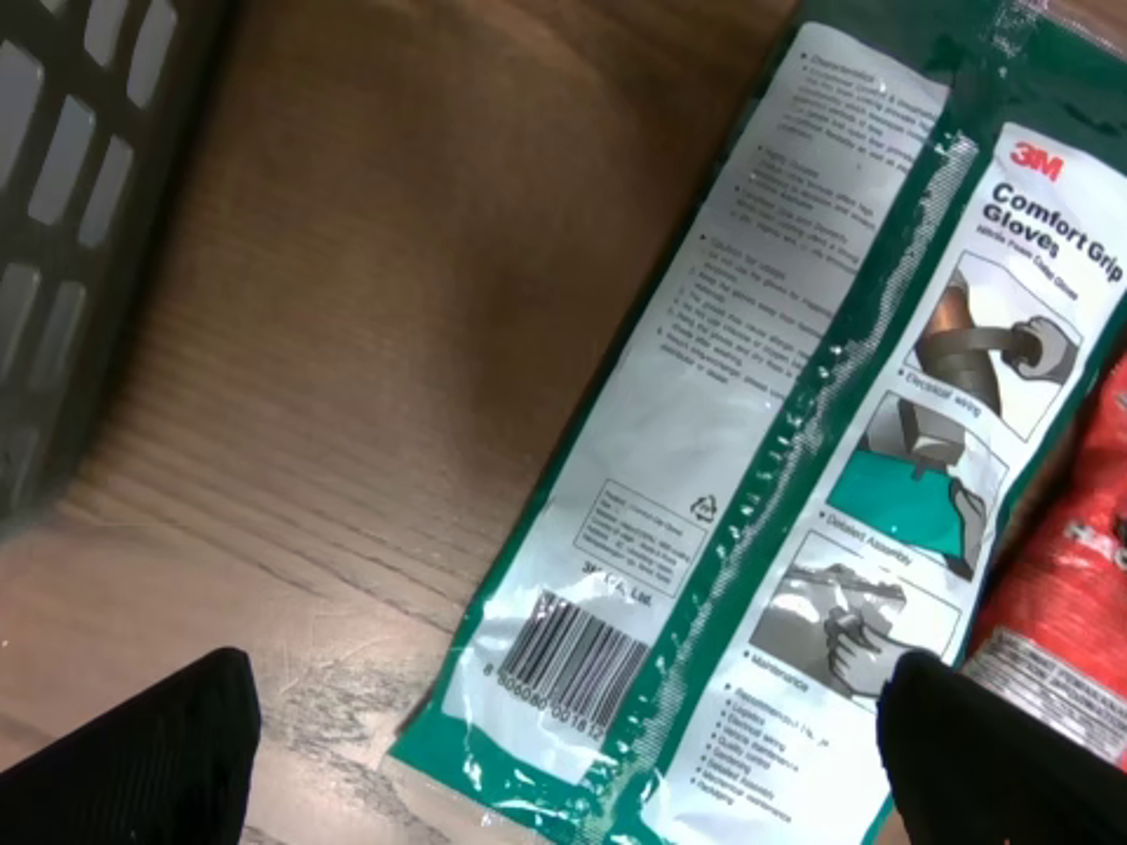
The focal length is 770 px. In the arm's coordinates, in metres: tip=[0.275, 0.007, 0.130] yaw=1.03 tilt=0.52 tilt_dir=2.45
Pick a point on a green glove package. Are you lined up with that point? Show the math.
Green glove package: pixel (952, 188)
Spot straight below the gripper: (521, 560)
Gap right in the picture ≈ 0.129 m
Gap up in the picture ≈ 0.114 m
Picture right, in the arm's axes = (cos(yaw), sin(yaw)) = (cos(1.03), sin(1.03)) = (0.515, 0.857)
Picture up, in the arm's axes = (-sin(yaw), cos(yaw)) = (-0.857, 0.515)
Move = gap right * picture right + gap up * picture up = 0.129 * (0.515, 0.857) + 0.114 * (-0.857, 0.515) = (-0.031, 0.169) m
New position = tip + move = (0.275, 0.007) + (-0.031, 0.169) = (0.244, 0.176) m
Length of the move = sqrt((-0.031)^2 + 0.169^2) = 0.172 m
Lined up (within 0.02 m)? 0.172 >= 0.02, so no
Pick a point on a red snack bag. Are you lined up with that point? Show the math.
Red snack bag: pixel (1092, 653)
Spot straight below the gripper: (521, 560)
Gap right in the picture ≈ 0.163 m
Gap up in the picture ≈ -0.023 m
Picture right, in the arm's axes = (cos(yaw), sin(yaw)) = (cos(1.03), sin(1.03)) = (0.515, 0.857)
Picture up, in the arm's axes = (-sin(yaw), cos(yaw)) = (-0.857, 0.515)
Move = gap right * picture right + gap up * picture up = 0.163 * (0.515, 0.857) + (-0.023) * (-0.857, 0.515) = (0.104, 0.128) m
New position = tip + move = (0.275, 0.007) + (0.104, 0.128) = (0.379, 0.135) m
Length of the move = sqrt(0.104^2 + 0.128^2) = 0.165 m
Lined up (within 0.02 m)? 0.165 >= 0.02, so no
